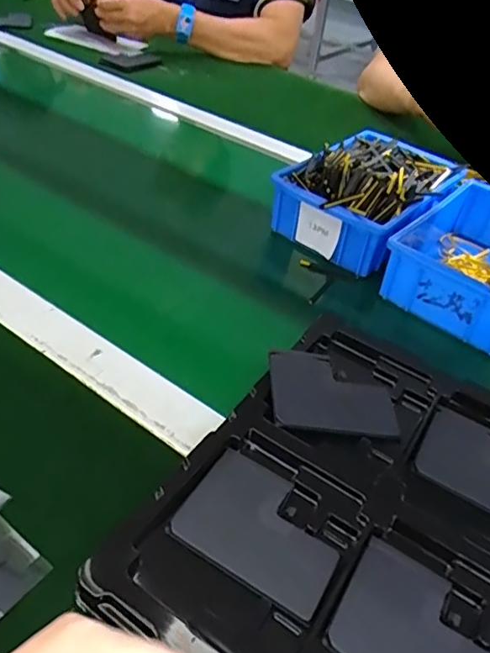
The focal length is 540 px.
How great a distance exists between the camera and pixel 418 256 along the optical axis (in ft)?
1.58

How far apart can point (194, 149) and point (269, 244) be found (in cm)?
82.1

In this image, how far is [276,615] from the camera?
27.5 cm

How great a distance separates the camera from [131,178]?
1513 mm

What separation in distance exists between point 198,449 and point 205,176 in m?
1.19

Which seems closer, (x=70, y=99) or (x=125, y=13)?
(x=125, y=13)

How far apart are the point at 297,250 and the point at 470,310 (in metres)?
0.19

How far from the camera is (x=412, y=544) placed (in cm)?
31.3

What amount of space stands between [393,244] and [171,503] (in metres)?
0.30

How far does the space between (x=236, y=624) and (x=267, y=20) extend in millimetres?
1150

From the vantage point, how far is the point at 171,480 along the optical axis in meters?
0.32

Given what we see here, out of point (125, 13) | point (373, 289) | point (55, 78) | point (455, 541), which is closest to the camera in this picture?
point (455, 541)

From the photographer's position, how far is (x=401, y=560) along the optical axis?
0.31 metres

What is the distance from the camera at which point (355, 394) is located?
0.40 metres

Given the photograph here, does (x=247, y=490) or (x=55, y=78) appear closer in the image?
(x=247, y=490)

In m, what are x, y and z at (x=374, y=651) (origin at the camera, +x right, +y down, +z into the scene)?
(0.065, 0.162, 0.269)

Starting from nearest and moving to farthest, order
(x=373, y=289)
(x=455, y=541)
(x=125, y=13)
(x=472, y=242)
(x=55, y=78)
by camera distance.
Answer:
1. (x=455, y=541)
2. (x=373, y=289)
3. (x=472, y=242)
4. (x=125, y=13)
5. (x=55, y=78)

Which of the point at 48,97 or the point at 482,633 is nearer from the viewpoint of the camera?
the point at 482,633

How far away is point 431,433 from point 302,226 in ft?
0.89

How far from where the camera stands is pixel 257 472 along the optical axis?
339mm

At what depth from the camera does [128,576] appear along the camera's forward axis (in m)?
0.28

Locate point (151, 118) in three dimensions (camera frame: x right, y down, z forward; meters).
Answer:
(-0.314, -0.699, 1.813)

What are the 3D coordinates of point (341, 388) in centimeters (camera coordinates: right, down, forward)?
(7.2, 4.6, 39.8)
